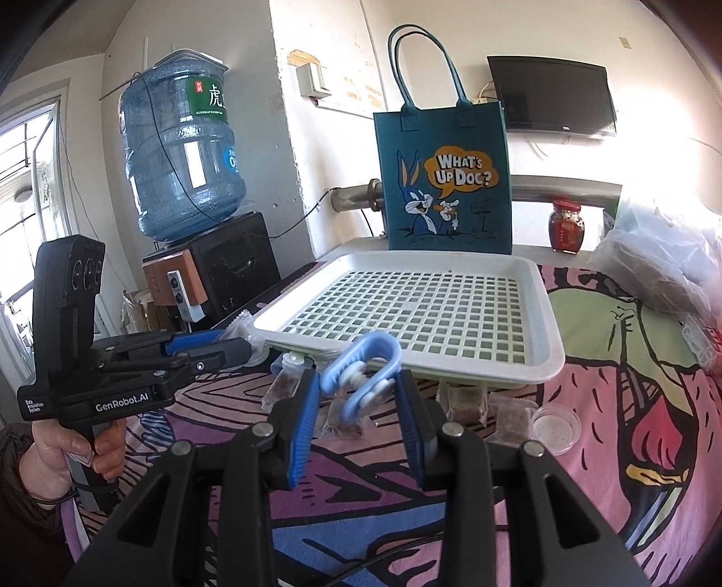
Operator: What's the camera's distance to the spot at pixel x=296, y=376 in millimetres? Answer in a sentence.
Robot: The spot at pixel x=296, y=376 sits 225 mm from the camera.
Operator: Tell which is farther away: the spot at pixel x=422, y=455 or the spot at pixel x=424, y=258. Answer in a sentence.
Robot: In terms of distance to the camera, between the spot at pixel x=422, y=455 and the spot at pixel x=424, y=258 the larger belongs to the spot at pixel x=424, y=258.
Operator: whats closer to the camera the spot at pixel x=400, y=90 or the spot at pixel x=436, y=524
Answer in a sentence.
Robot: Measured from the camera, the closer of the spot at pixel x=400, y=90 and the spot at pixel x=436, y=524 is the spot at pixel x=436, y=524.
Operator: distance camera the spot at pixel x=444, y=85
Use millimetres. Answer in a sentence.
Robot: The depth at the spot at pixel x=444, y=85 is 1167 mm.
